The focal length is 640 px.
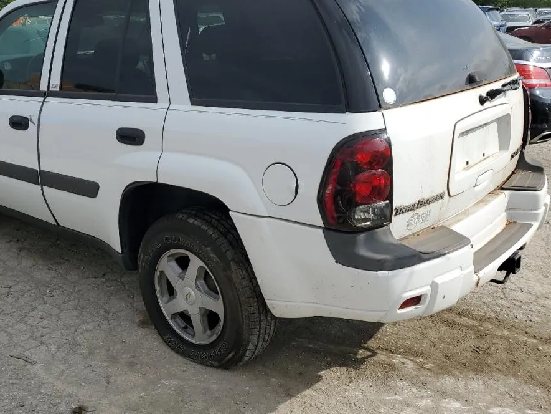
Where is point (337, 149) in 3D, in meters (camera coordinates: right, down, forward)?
(0.24, -0.22, 2.46)

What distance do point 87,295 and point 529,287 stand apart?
2780 mm

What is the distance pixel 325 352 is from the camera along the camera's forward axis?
340 centimetres

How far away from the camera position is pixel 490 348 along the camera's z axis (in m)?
3.44

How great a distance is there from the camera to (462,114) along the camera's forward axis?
2.89 meters

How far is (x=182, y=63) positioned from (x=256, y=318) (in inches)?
49.2

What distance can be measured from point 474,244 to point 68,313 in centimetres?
232

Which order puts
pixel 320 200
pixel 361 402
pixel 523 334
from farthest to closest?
1. pixel 523 334
2. pixel 361 402
3. pixel 320 200

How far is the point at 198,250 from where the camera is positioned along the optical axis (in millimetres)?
2967

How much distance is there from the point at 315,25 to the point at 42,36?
2010mm

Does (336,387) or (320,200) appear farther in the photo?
(336,387)

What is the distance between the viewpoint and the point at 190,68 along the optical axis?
2982 millimetres

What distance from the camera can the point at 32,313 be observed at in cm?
375

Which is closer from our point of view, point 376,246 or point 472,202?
point 376,246

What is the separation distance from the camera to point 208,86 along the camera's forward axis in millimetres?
2910

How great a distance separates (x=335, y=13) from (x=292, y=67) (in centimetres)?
28

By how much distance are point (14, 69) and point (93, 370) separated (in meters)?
2.03

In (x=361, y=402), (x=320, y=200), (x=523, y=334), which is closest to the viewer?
(x=320, y=200)

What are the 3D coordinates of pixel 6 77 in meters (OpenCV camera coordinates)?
(-1.75, -0.84, 4.00)

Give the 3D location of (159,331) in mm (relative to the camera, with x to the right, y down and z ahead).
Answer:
(-619, 659, 3383)

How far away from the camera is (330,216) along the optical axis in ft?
8.31

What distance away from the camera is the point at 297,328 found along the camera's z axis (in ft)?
11.9

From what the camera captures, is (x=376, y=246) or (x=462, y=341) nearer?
(x=376, y=246)
